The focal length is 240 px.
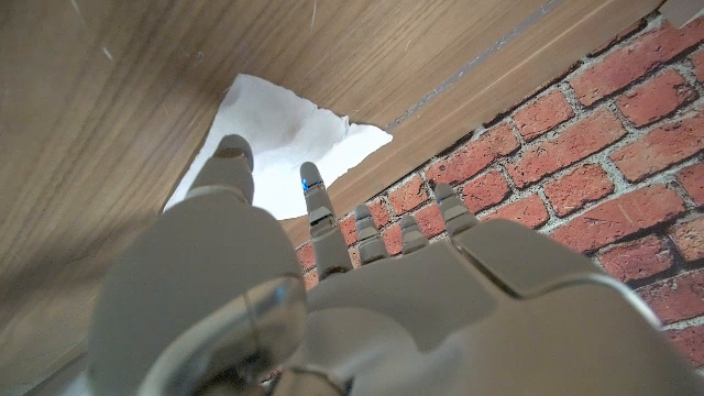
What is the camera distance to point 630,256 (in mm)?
408

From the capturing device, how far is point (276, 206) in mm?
325

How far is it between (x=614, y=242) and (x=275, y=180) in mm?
559

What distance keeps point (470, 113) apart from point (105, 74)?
435mm

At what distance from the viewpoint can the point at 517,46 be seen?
0.28 meters

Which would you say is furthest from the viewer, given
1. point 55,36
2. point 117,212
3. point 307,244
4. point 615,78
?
point 307,244

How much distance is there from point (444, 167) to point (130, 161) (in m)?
0.51

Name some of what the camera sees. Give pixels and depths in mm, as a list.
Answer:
- tissue (279, 139): 210 mm

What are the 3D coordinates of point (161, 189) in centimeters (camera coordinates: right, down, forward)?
(-14.9, -1.1, 19.7)

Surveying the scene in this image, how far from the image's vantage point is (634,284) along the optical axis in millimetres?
406

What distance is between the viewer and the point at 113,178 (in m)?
0.16

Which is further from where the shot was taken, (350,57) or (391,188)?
(391,188)

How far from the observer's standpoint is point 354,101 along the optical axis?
21.9cm

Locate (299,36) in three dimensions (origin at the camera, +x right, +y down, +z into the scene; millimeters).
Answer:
(-27, -88, 141)

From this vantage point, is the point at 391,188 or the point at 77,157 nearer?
the point at 77,157

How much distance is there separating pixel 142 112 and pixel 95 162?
0.05 metres

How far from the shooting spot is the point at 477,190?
49.7 cm

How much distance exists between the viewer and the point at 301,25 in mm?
136
